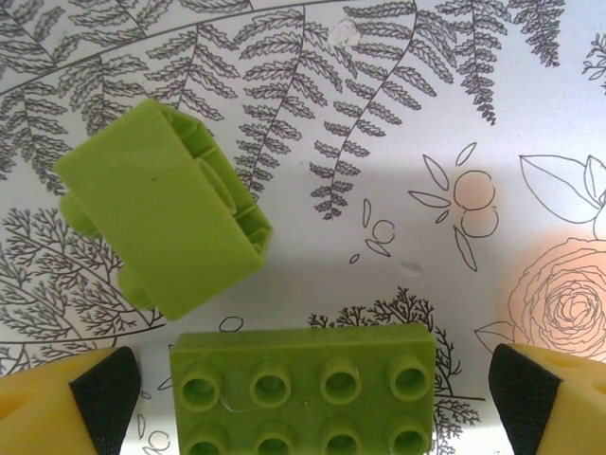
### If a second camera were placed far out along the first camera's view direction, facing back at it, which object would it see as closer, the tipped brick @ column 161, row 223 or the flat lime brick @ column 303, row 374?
the flat lime brick

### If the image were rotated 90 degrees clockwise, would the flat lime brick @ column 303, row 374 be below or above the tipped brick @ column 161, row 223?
below

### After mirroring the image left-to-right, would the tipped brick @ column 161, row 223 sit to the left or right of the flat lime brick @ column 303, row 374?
right

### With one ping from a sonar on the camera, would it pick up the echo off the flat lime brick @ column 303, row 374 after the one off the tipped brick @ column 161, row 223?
yes

